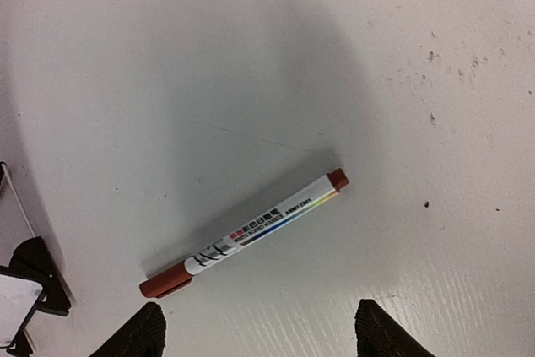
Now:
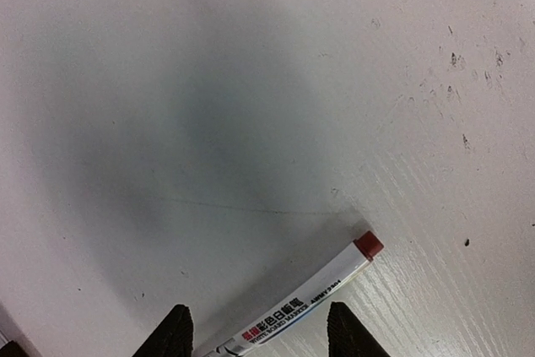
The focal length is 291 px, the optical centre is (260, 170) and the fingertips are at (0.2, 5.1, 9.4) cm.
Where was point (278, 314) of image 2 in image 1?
[259, 219]
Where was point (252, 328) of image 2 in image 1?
[238, 230]
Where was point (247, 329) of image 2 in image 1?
[235, 231]
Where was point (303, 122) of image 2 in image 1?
[305, 84]
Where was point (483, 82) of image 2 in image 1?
[456, 77]
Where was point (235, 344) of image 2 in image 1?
[223, 243]
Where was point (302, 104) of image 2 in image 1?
[306, 71]
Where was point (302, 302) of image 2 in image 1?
[279, 212]
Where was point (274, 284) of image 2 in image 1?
[262, 198]
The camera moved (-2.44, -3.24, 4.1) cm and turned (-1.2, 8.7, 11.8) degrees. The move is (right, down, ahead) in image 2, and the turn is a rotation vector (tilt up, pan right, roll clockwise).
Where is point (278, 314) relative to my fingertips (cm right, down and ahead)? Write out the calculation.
In image 1: (259, 219)
Lens distortion: too large to triangulate
Estimated depth ≈ 10.6 cm
Right of the camera ≈ 0.7 cm
Down from the camera ≈ 5.7 cm
Offset = (right, down, depth) − fingertips = (0.7, 5.7, 10.6) − (0.2, 5.1, 9.4) = (0.5, 0.6, 1.2) cm
Between the fingers? maybe
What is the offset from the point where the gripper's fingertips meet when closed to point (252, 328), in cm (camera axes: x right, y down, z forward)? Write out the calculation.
In image 1: (238, 230)
Lens distortion: too large to triangulate
Estimated depth ≈ 10.8 cm
Right of the camera ≈ -0.3 cm
Down from the camera ≈ 6.5 cm
Offset = (right, down, depth) − fingertips = (-0.3, 6.5, 10.8) − (0.2, 5.1, 9.4) = (-0.5, 1.4, 1.4) cm
Between the fingers? no
